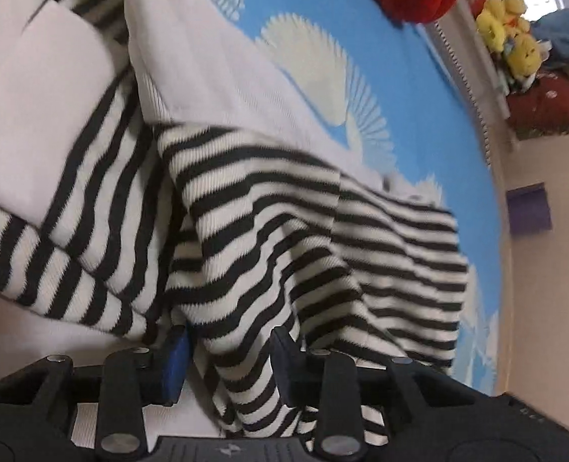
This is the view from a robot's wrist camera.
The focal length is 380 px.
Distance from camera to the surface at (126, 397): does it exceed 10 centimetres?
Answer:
no
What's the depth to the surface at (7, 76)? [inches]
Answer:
It's 5.0 inches away.
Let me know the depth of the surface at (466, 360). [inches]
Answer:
Close to 25.9 inches.
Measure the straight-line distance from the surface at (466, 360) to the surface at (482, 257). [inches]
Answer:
Roughly 11.9 inches in a straight line.
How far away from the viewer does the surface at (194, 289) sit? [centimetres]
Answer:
It's about 16.1 centimetres away.
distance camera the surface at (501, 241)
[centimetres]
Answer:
Its depth is about 113.6 centimetres.
